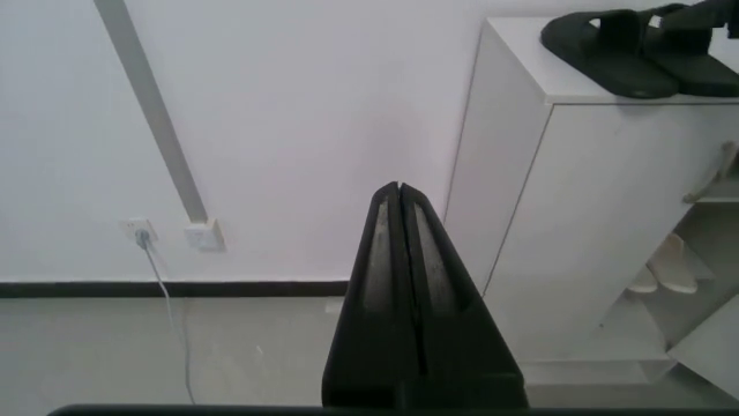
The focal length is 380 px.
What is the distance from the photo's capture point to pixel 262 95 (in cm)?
62.6

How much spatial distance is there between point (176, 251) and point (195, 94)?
425 mm

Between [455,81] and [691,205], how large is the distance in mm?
367

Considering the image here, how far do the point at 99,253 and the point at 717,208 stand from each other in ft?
4.236

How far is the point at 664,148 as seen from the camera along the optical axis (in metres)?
0.399

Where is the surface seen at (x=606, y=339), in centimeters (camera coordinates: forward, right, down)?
(80.1, 52.1, 27.3)

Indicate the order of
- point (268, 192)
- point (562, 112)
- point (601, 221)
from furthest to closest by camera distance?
1. point (268, 192)
2. point (601, 221)
3. point (562, 112)

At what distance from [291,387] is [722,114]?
876 mm

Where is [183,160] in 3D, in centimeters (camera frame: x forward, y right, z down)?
(70.6, -34.4, -9.9)

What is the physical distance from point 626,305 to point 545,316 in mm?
357

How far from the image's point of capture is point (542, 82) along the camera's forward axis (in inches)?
14.80

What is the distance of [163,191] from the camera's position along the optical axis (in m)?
0.759

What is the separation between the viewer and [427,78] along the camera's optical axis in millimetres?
615

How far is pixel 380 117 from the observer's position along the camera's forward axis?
66.1 centimetres

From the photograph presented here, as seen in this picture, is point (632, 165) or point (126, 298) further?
point (126, 298)

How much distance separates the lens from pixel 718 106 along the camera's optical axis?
367 millimetres

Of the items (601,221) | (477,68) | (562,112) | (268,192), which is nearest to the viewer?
(562,112)

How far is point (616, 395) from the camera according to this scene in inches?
33.85

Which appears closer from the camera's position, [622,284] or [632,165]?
[632,165]

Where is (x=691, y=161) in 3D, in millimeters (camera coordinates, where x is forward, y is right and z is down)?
(414, 365, -58)

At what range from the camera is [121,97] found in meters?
0.621

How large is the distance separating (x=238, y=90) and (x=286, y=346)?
60.7cm

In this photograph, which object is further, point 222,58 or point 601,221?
point 222,58
